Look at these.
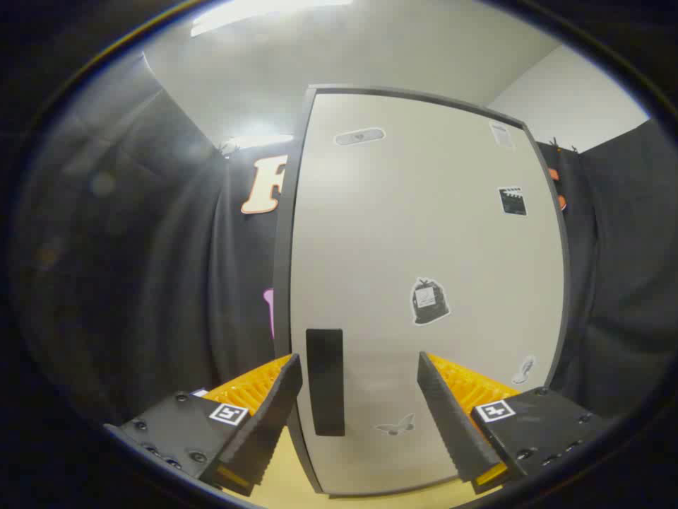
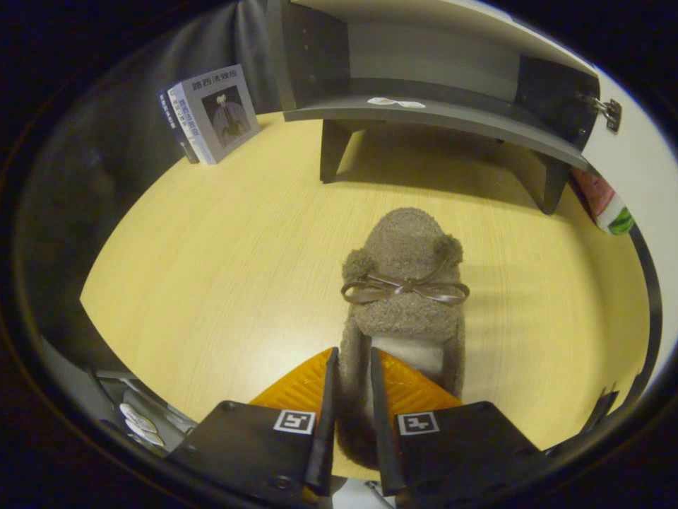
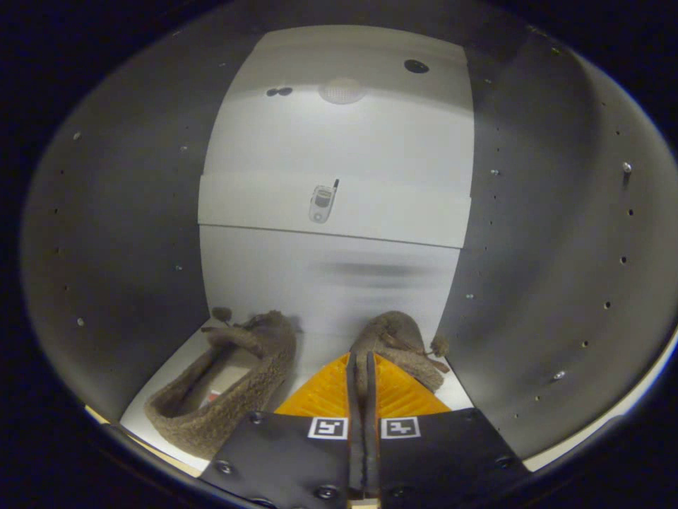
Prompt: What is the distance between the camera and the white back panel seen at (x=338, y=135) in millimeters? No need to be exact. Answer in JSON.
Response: {"value_mm": 248}

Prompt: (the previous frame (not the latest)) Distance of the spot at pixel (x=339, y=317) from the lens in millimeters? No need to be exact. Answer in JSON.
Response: {"value_mm": 175}

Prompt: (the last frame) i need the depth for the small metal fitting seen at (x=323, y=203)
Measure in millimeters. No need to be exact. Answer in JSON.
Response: {"value_mm": 266}

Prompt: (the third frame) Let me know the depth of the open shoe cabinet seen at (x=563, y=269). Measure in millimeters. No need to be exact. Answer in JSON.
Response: {"value_mm": 103}

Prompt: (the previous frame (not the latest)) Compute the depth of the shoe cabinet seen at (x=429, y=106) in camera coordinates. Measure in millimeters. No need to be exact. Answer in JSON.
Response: {"value_mm": 167}

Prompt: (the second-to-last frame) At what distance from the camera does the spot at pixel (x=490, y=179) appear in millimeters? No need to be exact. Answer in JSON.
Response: {"value_mm": 241}

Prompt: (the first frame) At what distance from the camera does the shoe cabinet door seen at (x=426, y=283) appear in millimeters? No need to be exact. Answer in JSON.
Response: {"value_mm": 189}

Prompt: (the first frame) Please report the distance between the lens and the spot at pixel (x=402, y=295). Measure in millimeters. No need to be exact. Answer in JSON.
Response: {"value_mm": 188}

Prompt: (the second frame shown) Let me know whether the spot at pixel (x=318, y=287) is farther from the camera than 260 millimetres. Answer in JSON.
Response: {"value": false}

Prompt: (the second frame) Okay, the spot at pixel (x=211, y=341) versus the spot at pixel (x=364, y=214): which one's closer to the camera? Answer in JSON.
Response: {"value": "spot at pixel (x=211, y=341)"}

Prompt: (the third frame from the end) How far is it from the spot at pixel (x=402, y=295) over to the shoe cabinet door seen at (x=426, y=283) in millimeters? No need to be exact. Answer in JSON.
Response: {"value_mm": 25}

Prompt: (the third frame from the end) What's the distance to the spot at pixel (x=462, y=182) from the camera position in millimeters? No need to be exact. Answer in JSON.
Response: {"value_mm": 205}

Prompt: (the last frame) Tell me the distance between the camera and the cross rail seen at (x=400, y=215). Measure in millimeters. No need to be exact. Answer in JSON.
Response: {"value_mm": 265}

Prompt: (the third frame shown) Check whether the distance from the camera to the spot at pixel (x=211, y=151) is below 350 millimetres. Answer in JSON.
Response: {"value": true}

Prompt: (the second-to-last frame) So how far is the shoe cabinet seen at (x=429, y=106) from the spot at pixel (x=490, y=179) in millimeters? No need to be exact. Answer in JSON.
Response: {"value_mm": 144}

